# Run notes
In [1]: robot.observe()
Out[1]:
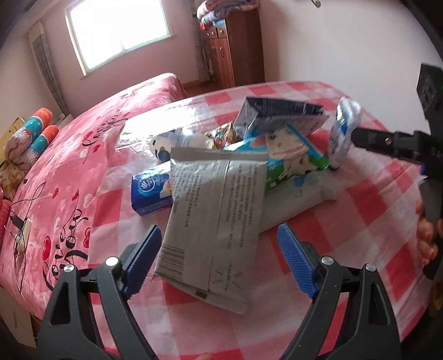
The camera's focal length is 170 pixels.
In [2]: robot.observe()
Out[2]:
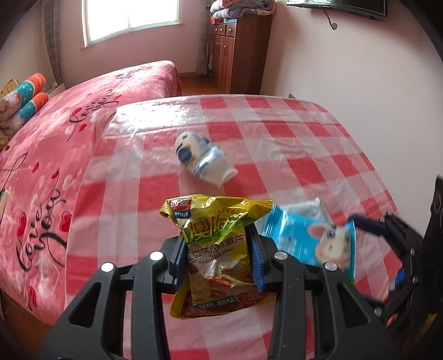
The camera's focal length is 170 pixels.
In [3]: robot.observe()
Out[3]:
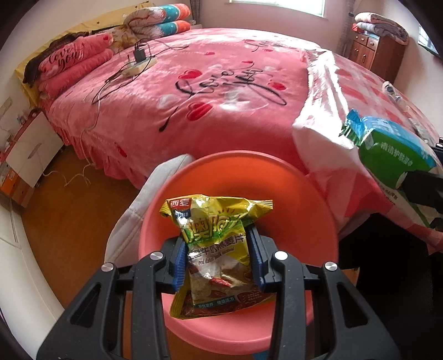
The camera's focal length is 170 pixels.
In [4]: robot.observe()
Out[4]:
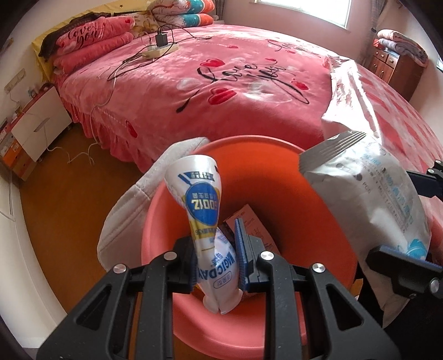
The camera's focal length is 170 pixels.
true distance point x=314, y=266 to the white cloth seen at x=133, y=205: 18.2 cm
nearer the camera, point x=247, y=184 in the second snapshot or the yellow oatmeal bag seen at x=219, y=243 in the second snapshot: the yellow oatmeal bag seen at x=219, y=243 in the second snapshot
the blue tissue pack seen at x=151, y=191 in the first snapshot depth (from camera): 18.2 cm
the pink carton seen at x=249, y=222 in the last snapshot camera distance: 28.9 cm
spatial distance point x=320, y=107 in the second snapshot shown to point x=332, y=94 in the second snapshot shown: 45.6 cm
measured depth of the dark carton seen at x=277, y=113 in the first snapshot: 16.7 cm
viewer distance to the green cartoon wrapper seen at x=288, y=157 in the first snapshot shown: 14.7 cm
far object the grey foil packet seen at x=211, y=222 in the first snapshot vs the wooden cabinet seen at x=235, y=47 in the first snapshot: the wooden cabinet
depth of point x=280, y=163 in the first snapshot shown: 14.8 cm
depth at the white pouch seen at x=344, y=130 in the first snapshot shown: 13.6 cm
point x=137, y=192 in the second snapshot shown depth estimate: 20.8 cm
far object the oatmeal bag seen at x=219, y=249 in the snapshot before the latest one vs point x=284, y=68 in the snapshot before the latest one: point x=284, y=68 in the snapshot before the latest one
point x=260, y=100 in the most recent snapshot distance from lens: 27.3 cm
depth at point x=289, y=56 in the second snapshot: 90.3 cm
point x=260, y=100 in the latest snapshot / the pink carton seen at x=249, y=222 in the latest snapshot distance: 21.7 cm
